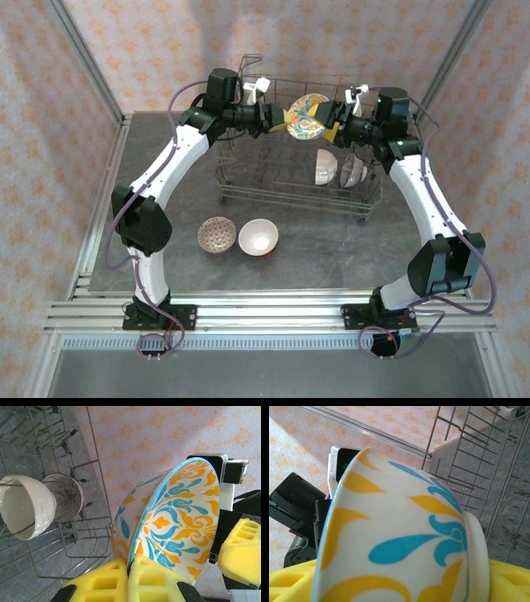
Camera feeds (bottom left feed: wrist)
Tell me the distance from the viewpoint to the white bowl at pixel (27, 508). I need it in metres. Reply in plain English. The white bowl at pixel (27, 508) sits 0.307 m from the camera.
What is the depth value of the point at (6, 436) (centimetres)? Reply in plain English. The point at (6, 436) has a depth from the camera of 36.1 cm.
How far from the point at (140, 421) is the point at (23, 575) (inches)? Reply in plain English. distance from the point at (23, 575) to the point at (140, 421) is roughly 23.3 in
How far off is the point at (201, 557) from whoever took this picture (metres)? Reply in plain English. From where the picture was taken, the point at (201, 557) is about 0.166 m away.
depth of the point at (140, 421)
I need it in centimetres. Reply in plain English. Relative to the camera, the point at (140, 421) sits at a depth of 59.2 cm.
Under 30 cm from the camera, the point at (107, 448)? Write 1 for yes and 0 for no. 0
